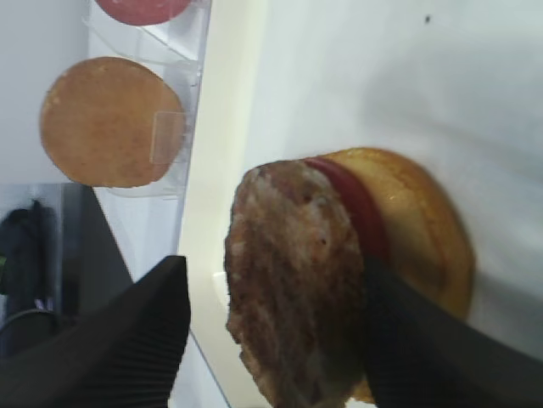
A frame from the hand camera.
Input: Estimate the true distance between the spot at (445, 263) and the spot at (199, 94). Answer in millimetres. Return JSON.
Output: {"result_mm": 169}
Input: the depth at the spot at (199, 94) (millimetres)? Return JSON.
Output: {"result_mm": 241}
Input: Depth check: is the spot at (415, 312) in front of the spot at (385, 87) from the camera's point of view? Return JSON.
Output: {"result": true}
